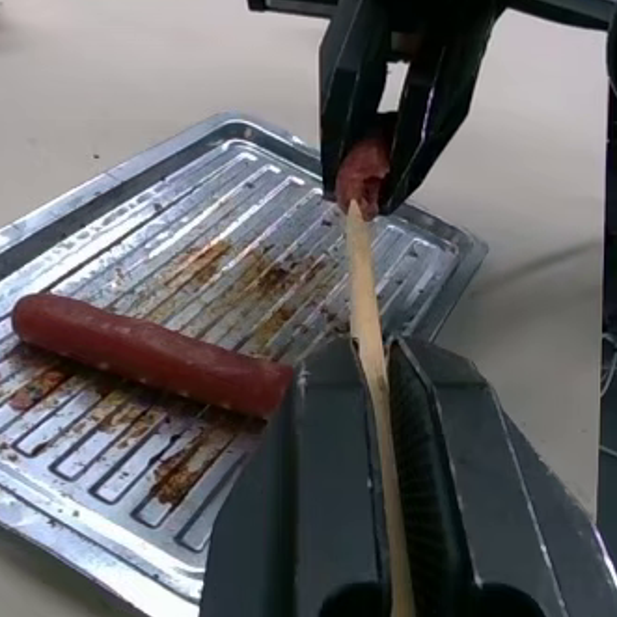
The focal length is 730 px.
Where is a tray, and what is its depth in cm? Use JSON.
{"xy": [207, 235], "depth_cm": 27.3}
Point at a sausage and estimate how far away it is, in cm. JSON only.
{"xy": [150, 353], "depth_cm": 20.2}
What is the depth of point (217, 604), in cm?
6.0
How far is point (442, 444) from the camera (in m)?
0.070
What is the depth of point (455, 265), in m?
0.296
